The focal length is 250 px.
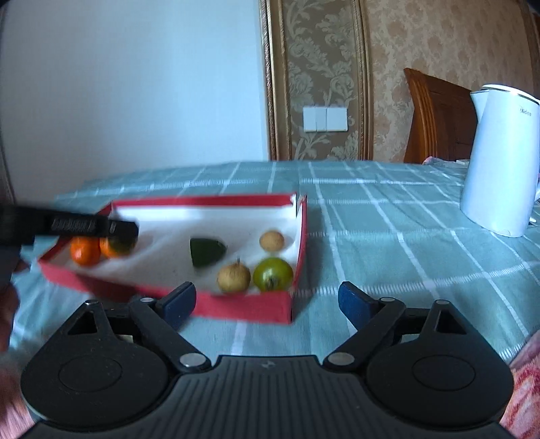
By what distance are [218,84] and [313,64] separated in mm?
341

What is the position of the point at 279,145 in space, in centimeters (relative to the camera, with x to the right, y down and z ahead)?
(4.1, -27.3, 83.0)

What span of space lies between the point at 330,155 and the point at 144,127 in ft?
2.29

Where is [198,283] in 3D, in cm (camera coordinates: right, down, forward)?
(-6.7, 5.6, 23.3)

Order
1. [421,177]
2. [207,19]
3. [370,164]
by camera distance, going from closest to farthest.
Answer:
1. [421,177]
2. [370,164]
3. [207,19]

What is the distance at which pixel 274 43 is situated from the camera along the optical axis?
67.0 centimetres

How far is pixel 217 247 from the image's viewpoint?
254 mm

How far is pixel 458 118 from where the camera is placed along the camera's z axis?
86.7cm

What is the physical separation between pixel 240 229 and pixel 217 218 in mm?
48

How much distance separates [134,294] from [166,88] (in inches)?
32.60

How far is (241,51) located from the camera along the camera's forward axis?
0.75m

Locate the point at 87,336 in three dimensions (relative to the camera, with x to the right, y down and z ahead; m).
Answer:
(-0.053, 0.033, 0.055)

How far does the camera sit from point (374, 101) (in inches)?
34.44

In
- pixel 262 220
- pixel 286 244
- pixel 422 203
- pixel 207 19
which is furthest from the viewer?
pixel 207 19

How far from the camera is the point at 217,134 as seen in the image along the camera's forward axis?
86.5 centimetres

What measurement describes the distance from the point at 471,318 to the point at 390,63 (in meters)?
1.06

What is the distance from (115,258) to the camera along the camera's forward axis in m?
0.27

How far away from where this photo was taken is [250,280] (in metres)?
0.22

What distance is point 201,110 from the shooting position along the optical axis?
819 millimetres

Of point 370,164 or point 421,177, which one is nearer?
point 421,177

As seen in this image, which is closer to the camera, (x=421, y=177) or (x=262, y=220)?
(x=262, y=220)

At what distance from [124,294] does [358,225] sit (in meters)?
0.28

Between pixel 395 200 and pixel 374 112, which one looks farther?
pixel 374 112
